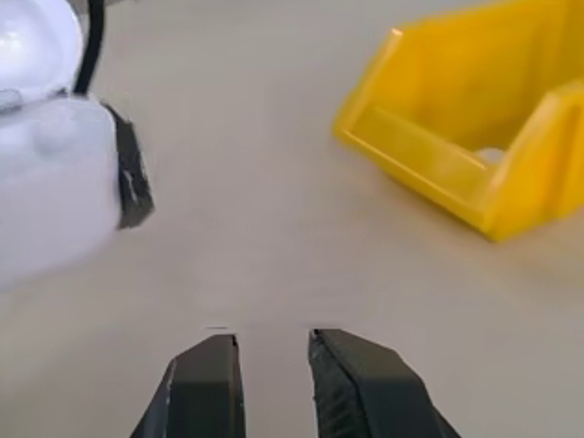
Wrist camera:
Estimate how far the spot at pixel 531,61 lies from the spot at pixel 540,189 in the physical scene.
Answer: 15.2 cm.
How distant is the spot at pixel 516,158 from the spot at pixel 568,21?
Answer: 19.0 cm.
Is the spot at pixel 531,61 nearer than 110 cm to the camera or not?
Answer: Yes.
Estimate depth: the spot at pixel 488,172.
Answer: 37.3 cm.
